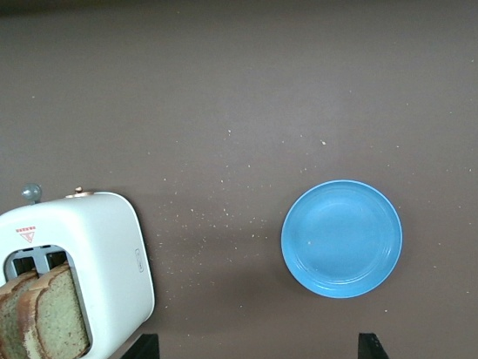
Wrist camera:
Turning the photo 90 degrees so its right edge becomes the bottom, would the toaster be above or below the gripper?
above
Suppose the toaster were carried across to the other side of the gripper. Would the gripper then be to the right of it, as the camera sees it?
no
